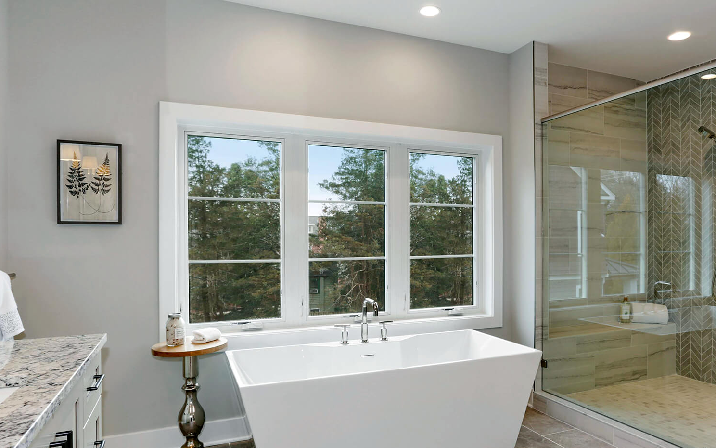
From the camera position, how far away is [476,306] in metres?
3.94

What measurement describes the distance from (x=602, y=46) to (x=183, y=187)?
10.4 ft

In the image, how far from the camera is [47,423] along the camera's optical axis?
1.25 meters

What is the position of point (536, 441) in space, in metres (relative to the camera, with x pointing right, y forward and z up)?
(1.13, 3.03, -1.38)

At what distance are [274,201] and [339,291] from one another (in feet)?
2.52

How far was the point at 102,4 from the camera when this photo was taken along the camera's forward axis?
310cm

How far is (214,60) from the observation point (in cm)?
328

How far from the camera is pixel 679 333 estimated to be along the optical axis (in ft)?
9.07

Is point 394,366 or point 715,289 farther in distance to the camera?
point 394,366

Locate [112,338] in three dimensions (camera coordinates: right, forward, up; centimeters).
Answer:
(-139, 305, -66)

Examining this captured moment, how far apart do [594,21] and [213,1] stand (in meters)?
2.48

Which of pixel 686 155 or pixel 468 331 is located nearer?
pixel 686 155

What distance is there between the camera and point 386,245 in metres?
3.72

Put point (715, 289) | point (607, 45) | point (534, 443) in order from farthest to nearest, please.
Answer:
point (607, 45), point (534, 443), point (715, 289)

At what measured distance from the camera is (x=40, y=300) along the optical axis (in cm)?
294

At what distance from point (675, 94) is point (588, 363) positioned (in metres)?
1.85

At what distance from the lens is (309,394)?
2364mm

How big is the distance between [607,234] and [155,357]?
9.55ft

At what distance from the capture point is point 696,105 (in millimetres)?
2622

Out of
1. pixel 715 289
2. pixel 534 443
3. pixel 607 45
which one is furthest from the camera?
pixel 607 45

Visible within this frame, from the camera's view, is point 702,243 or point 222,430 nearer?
point 702,243

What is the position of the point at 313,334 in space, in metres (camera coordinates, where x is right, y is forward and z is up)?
(-0.29, 3.39, -0.74)

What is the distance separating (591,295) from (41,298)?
3366mm
